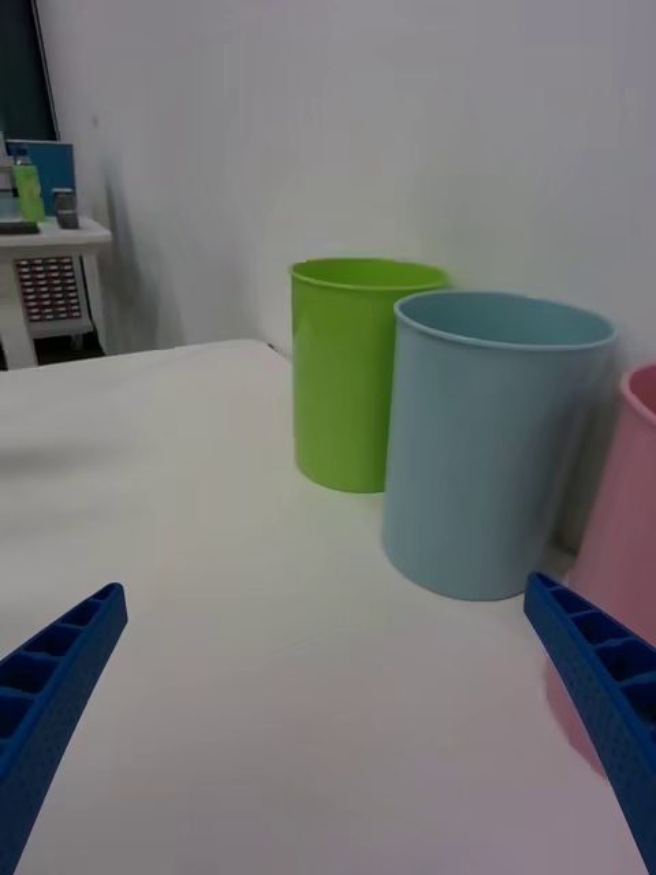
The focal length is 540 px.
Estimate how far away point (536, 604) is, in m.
0.135
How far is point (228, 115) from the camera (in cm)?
98.6
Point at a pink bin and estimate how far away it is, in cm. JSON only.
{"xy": [615, 547], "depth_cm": 28.8}
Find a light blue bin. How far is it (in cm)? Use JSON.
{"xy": [485, 453], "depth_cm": 38.4}
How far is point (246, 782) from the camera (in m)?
0.310
